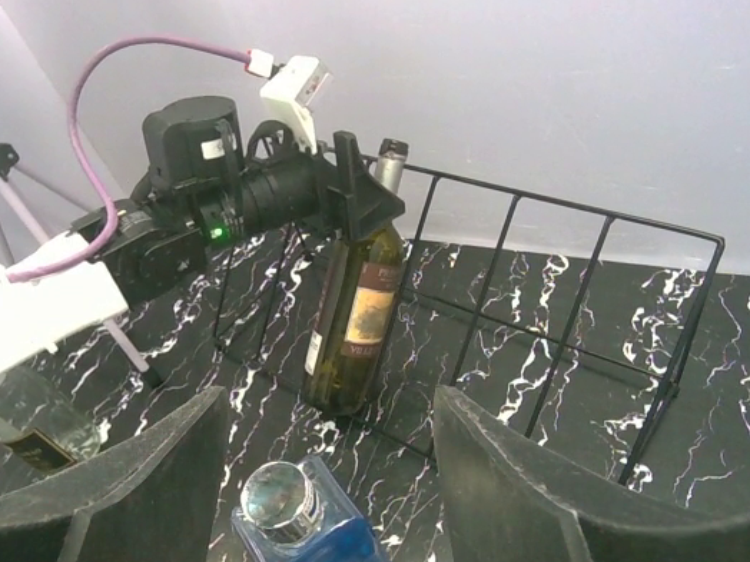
How much approach distance remains between the fingertips and the blue bottle at (321, 559)?
(1) 12 millimetres (2) 26 millimetres
=> (1)
How far to the side of the end effector does the blue bottle at (321, 559) lie?
=> 6 millimetres to the left
